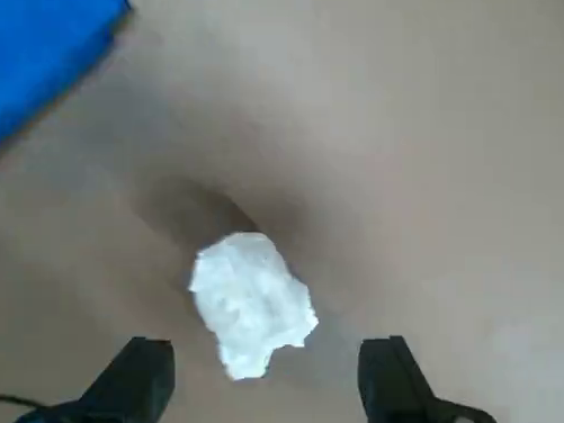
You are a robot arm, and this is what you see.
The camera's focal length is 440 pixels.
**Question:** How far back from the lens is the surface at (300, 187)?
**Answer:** Approx. 27.3cm.

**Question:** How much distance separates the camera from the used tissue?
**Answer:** Approx. 26.0cm.

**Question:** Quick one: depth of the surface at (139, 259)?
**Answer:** Approx. 27.7cm.

